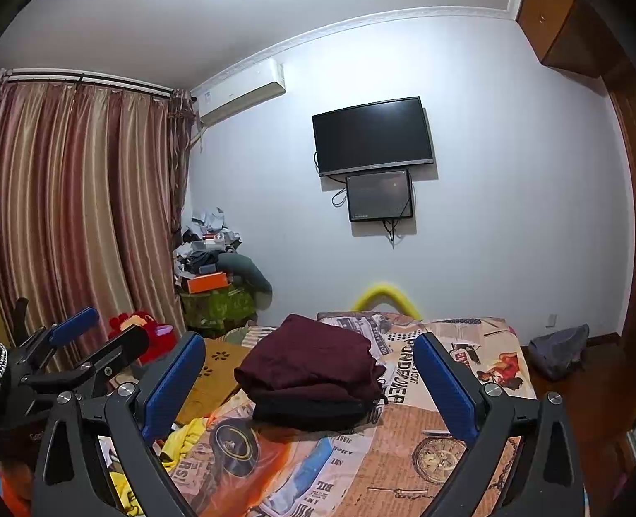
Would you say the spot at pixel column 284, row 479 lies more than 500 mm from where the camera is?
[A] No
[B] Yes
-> A
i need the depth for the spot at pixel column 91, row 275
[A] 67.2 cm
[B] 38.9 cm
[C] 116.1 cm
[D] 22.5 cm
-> C
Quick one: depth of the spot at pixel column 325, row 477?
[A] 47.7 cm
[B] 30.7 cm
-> B
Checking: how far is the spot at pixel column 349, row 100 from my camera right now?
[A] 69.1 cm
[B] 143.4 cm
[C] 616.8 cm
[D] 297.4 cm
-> B
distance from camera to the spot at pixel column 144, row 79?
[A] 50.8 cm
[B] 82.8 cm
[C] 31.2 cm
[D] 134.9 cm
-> D
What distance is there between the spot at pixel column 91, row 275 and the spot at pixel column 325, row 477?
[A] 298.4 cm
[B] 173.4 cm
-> B
